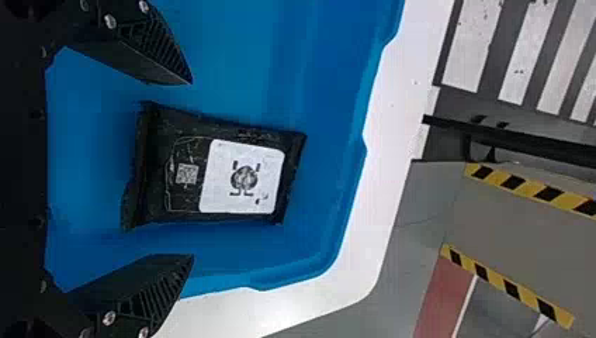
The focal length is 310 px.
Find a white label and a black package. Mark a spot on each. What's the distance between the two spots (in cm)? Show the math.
White label: at (211, 175), depth ≈ 22.7 cm
Black package: at (153, 162), depth ≈ 20.7 cm
Difference across the image ≈ 3.5 cm
Depth difference = 22.7 - 20.7 = 2.0 cm
Total distance = √(difference across the image² + depth difference²) = √(3.5² + 2.0²) = 4.0 cm
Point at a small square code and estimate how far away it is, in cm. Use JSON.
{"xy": [187, 173], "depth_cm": 21.7}
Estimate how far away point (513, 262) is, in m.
1.901
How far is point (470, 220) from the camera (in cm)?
211.0
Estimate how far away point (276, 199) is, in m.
0.276
